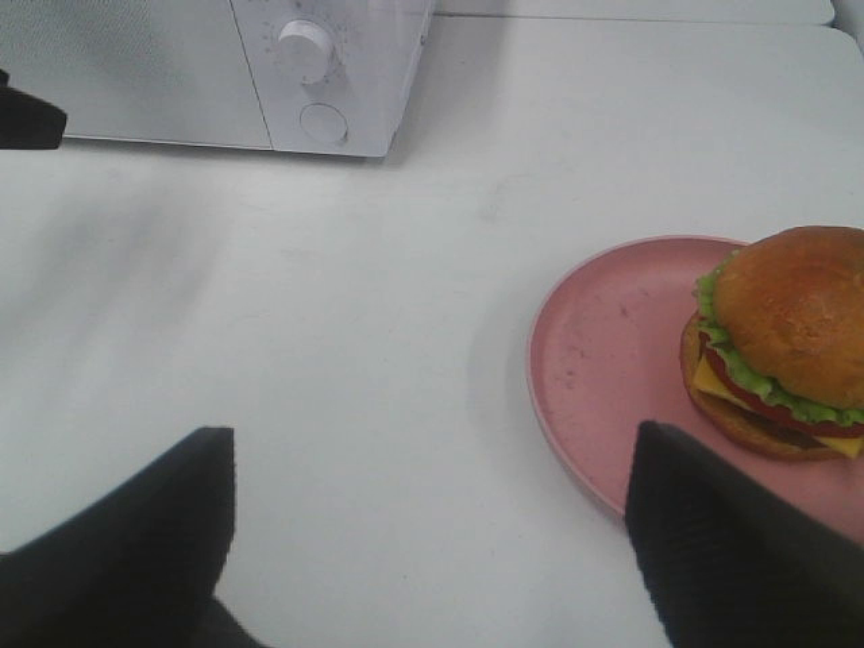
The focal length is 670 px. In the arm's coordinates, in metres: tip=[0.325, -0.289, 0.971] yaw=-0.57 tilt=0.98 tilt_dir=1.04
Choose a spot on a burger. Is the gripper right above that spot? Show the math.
Burger: pixel (785, 344)
Where the gripper would land: below the image
Offset right in the image ≈ 0.153 m
Offset up in the image ≈ 0.113 m
Image right, in the arm's axes = (cos(yaw), sin(yaw)) = (cos(-0.57), sin(-0.57)) = (0.842, -0.540)
Image up, in the arm's axes = (-sin(yaw), cos(yaw)) = (0.540, 0.842)
Move = offset right · image right + offset up · image up = 0.153 · (0.842, -0.540) + 0.113 · (0.540, 0.842) = (0.190, 0.013) m
Goal = tip + move = (0.325, -0.289) + (0.190, 0.013) = (0.515, -0.276) m
Length of the move = √(0.190² + 0.013²) = 0.190 m
Lined up (within 0.02 m)? 0.190 ≥ 0.02, so no
